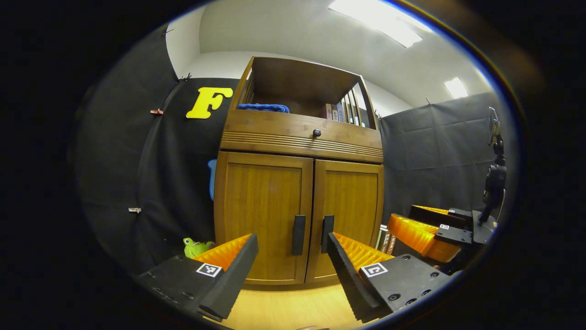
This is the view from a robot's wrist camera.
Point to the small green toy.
(196, 248)
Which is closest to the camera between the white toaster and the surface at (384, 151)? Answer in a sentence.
This image doesn't seem to have a white toaster in it.
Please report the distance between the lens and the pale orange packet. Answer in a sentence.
This photo doesn't show any pale orange packet.
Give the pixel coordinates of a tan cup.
There isn't a tan cup in this view.
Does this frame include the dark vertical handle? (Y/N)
Y.
